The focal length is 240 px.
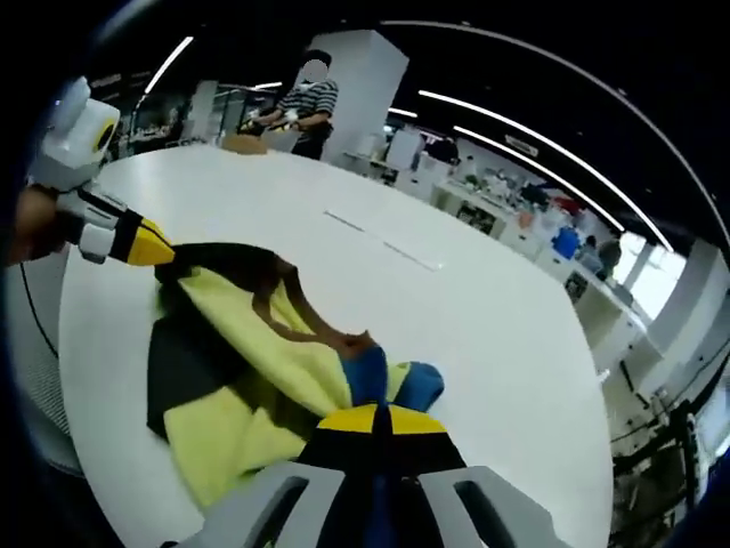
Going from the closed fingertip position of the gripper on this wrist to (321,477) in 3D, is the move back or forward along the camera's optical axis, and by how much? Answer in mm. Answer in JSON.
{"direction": "back", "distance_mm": 73}

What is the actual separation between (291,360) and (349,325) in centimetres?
11.0

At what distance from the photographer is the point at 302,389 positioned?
143mm

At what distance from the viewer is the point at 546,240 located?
6.128ft

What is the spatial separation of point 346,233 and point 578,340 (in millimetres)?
620

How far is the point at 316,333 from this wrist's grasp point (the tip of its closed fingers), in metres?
0.110

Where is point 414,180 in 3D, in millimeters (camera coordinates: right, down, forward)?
(377, -1108, 2194)

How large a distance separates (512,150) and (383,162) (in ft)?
14.856

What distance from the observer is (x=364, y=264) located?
385mm

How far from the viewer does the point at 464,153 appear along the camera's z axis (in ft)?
16.604

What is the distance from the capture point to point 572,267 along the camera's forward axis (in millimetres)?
1716

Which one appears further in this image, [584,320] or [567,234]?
[584,320]

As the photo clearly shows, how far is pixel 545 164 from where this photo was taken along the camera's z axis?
4.221 m

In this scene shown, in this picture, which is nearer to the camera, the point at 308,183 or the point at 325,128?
the point at 308,183

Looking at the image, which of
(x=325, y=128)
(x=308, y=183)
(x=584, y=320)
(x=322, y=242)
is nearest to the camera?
(x=322, y=242)

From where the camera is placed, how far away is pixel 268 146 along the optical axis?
1245 mm

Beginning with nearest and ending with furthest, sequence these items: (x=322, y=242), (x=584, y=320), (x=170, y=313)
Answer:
(x=170, y=313)
(x=322, y=242)
(x=584, y=320)

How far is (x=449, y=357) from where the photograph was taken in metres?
0.273

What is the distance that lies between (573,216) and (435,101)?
168.38 inches

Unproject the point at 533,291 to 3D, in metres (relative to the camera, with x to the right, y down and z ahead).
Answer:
(0.440, -0.004, 0.579)

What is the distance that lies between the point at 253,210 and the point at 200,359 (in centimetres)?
36.4

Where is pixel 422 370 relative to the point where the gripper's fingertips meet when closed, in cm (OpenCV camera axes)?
(3.0, 1.3, 7.8)

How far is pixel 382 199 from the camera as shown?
2.650 ft

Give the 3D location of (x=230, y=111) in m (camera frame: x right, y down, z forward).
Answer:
(-2.924, -3.656, 3.161)

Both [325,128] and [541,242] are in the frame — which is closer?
[325,128]

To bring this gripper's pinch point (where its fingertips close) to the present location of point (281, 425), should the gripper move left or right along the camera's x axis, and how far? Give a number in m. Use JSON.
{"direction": "left", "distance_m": 0.077}

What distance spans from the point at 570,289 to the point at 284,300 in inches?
176.08
